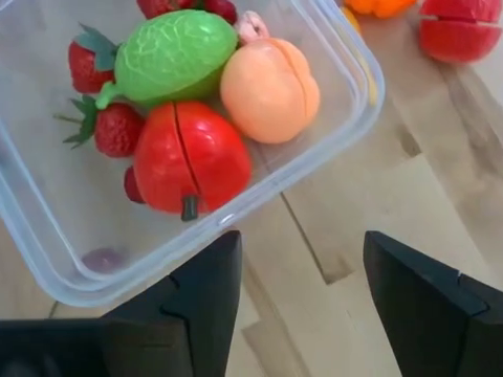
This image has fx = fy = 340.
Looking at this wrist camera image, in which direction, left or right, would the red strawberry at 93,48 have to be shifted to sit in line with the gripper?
Right.

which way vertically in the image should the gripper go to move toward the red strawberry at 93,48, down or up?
Up.

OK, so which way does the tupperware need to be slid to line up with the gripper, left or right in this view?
Right.

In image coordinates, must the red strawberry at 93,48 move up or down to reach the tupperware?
Down.

